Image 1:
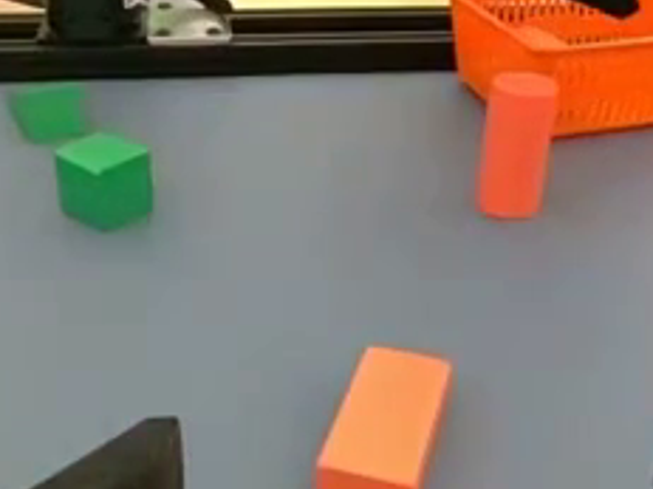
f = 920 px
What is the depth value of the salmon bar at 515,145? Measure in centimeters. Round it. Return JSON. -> {"estimate_cm": 40}
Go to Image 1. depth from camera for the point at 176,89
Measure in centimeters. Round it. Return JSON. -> {"estimate_cm": 54}
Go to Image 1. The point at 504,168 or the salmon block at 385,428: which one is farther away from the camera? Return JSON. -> {"estimate": "point at 504,168"}
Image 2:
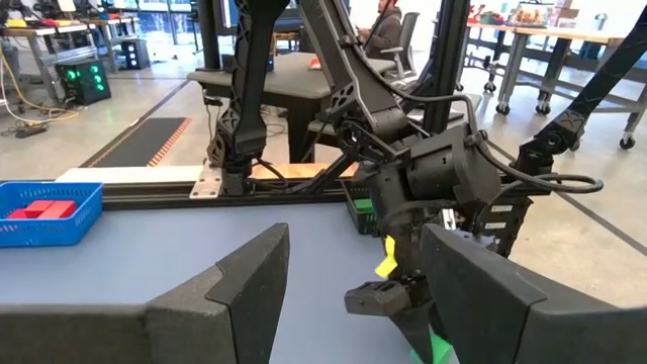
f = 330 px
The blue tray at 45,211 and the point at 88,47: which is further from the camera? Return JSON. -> {"estimate": "point at 88,47"}
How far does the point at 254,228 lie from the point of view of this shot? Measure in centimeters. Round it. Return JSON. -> {"estimate_cm": 55}
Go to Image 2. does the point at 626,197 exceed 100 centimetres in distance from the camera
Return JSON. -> {"estimate": true}
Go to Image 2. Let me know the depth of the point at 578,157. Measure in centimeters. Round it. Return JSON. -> {"estimate_cm": 277}
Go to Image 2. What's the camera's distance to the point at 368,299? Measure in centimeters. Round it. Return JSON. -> {"estimate_cm": 29}
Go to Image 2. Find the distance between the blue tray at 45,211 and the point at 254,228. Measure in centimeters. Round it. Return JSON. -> {"estimate_cm": 32}
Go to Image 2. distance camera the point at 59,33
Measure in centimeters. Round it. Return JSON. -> {"estimate_cm": 380}
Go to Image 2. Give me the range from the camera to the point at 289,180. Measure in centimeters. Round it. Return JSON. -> {"estimate_cm": 66}
